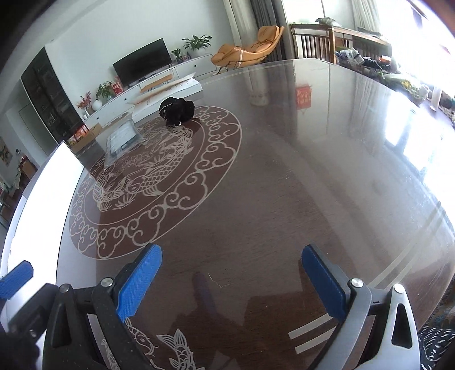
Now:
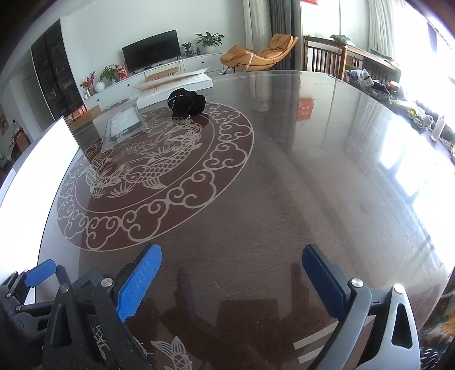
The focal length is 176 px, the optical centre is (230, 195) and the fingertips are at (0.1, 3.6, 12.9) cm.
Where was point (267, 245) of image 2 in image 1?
[257, 236]
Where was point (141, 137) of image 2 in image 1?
[139, 149]
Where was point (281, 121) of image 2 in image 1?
[281, 113]
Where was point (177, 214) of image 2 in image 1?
[173, 216]
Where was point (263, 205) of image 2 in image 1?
[252, 198]
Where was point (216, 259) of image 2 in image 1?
[210, 254]
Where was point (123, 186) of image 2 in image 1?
[125, 198]
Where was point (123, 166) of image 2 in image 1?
[125, 178]
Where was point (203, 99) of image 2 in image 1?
[192, 104]
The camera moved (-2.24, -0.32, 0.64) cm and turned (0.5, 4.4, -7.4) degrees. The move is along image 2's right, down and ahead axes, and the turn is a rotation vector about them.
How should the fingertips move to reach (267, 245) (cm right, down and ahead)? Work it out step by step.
Same point in image 1: (257, 236)
Lens distortion: small
With the camera's turn undone = (257, 236) rotated by (-0.5, -4.4, 7.4) degrees = (238, 240)
Parallax in x = 238 − 267 = -29 px
Pixels from centre = 238 − 230 = 8 px
Depth = (focal length × move right − pixels from centre × move ahead) ÷ parallax = (176 × (-2.24) − 8 × 0.64) ÷ (-29) = (-394.24 − 5.12) ÷ (-29) = -399.36 ÷ (-29) = 13.8 cm
Right of the camera ≈ 3.0 cm
Down from the camera ≈ 4.1 cm
From the fingertips = (right, down, depth) − fingertips = (3.0, 4.1, 13.8) − (0.1, 3.6, 12.9) = (2.9, 0.5, 0.9) cm
Between the fingers? maybe
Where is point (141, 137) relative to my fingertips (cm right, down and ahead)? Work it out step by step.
Same point in image 1: (139, 149)
Lens distortion: large, but it has little effect on this depth
With the camera's turn undone = (139, 149) rotated by (-0.5, -4.4, 7.4) degrees = (128, 136)
Parallax in x = 128 − 141 = -13 px
Pixels from centre = 128 − 230 = -102 px
Depth = (focal length × move right − pixels from centre × move ahead) ÷ parallax = (176 × (-2.24) − (-102) × 0.64) ÷ (-13) = (-394.24 − (-65.28)) ÷ (-13) = -328.96 ÷ (-13) = 25.3 cm
Right of the camera ≈ -14.7 cm
Down from the camera ≈ -9.7 cm
From the fingertips = (right, down, depth) − fingertips = (-14.7, -9.7, 25.3) − (0.1, 3.6, 12.9) = (-14.8, -13.3, 12.4) cm
Between the fingers? no
